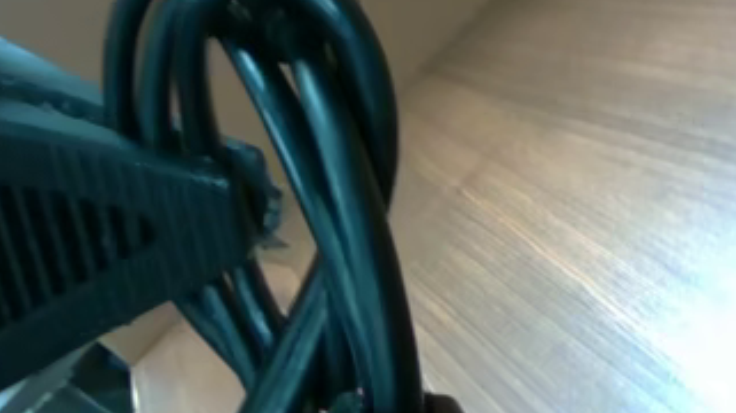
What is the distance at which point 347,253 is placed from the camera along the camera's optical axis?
9.3 centimetres

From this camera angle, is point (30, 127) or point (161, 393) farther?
point (161, 393)

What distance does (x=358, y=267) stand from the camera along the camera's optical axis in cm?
9.3

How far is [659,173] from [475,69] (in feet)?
1.089

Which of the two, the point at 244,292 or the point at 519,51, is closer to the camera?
the point at 244,292

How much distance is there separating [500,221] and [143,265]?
0.519 metres

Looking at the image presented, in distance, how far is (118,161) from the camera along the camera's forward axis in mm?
116

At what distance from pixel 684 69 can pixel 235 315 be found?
54.7 centimetres

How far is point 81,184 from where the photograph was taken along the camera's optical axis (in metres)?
0.118

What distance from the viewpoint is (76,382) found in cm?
227.9

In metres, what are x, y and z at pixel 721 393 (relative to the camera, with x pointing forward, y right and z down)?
(0.394, 0.189, 0.100)

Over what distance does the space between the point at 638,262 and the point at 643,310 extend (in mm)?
40

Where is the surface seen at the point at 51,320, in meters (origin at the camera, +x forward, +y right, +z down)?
(0.127, -0.052, 0.019)

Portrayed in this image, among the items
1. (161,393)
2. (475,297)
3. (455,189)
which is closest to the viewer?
(475,297)

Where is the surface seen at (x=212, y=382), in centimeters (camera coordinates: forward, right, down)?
(77.7, -15.7, 17.7)

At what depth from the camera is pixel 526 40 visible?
790mm

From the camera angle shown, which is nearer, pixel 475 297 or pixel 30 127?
pixel 30 127

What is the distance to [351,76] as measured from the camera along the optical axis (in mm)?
94

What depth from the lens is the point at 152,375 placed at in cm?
88.1

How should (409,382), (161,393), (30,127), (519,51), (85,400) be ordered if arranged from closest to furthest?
(409,382)
(30,127)
(519,51)
(161,393)
(85,400)

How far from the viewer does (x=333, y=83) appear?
96 millimetres

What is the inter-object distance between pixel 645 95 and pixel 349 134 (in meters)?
0.556

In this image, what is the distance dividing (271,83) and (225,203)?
0.025 meters
